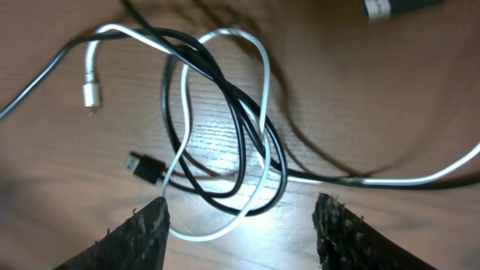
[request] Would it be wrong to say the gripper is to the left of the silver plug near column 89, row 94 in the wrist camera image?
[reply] Yes
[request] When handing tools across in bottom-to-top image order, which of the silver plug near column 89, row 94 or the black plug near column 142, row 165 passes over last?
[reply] The silver plug
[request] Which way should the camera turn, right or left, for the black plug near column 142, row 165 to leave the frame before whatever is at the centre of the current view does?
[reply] Right
